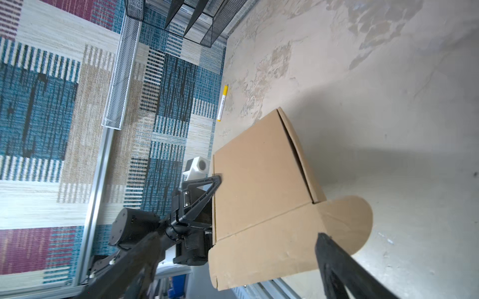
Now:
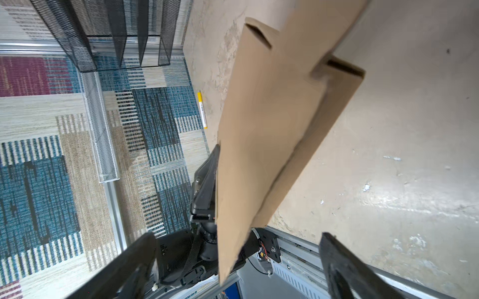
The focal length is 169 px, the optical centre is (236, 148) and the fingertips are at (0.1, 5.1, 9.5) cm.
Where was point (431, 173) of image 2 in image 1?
[415, 269]
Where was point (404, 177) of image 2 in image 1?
[389, 260]
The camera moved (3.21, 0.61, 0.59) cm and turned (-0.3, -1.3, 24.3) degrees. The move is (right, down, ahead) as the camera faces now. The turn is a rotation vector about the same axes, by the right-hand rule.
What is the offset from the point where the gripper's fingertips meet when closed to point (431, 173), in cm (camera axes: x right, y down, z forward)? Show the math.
Match in image 1: (415, 269)
Lens distortion: small, but non-square pixels can throw off triangulation
Depth ≈ 17.1 cm
Right of the camera ≈ 19.9 cm
Down from the camera ≈ 2.4 cm
From the fingertips = (right, down, depth) - fingertips = (19.9, 2.4, 17.1) - (0.1, 5.1, 9.5) = (19.8, -2.7, 7.6) cm
Between the fingers? no
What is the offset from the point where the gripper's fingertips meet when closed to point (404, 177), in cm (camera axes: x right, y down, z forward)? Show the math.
Match in image 1: (389, 260)
Lens distortion: small, but non-square pixels can throw off triangulation
Depth ≈ 19.0 cm
Right of the camera ≈ 19.0 cm
Down from the camera ≈ 3.1 cm
From the fingertips = (right, down, depth) - fingertips = (19.0, 3.1, 19.0) - (0.1, 5.1, 9.5) = (18.9, -2.0, 9.5) cm
Between the fingers? no
